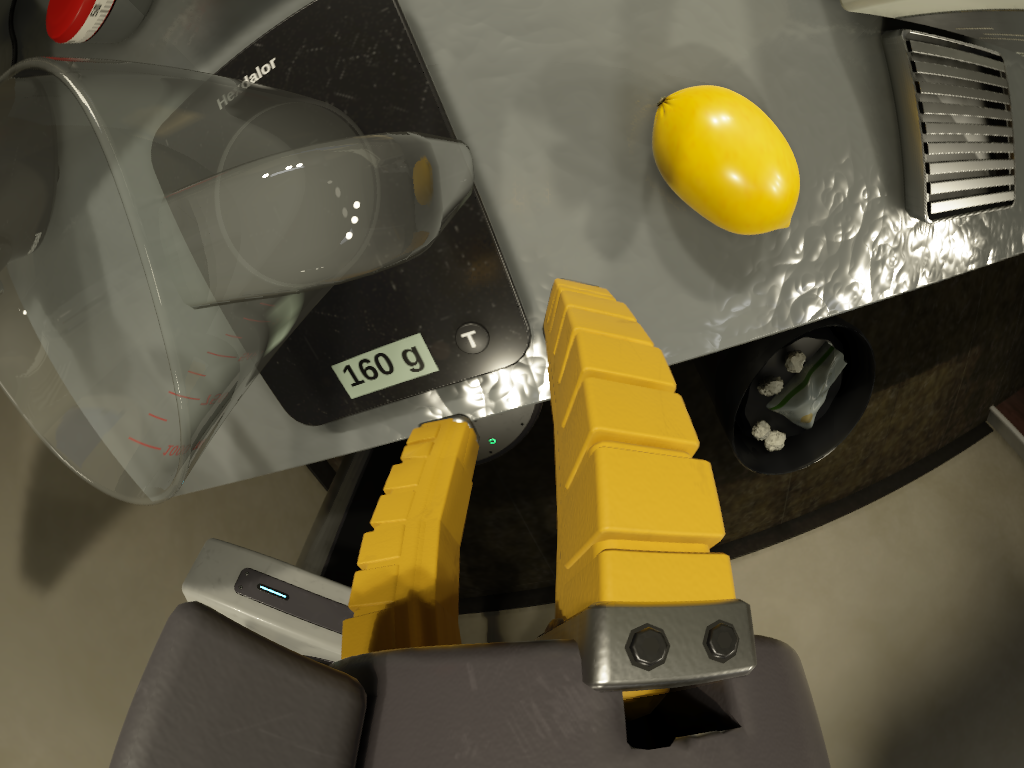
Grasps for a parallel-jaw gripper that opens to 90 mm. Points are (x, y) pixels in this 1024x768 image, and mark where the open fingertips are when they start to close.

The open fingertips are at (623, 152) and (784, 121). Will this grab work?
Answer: Yes

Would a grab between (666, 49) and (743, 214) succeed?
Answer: No

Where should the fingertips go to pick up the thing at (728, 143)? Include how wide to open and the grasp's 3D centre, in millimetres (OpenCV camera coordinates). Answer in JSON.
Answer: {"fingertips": [[686, 65], [742, 248]], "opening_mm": 90, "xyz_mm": [92, -100, 147]}

